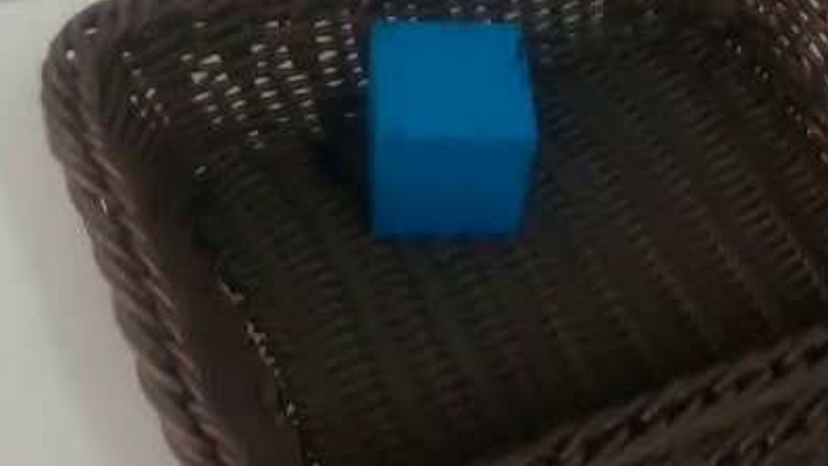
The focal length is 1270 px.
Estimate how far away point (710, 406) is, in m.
0.360
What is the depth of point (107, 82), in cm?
38.5
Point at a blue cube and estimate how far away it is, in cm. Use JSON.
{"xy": [454, 136], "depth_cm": 38.8}
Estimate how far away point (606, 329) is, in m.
0.427
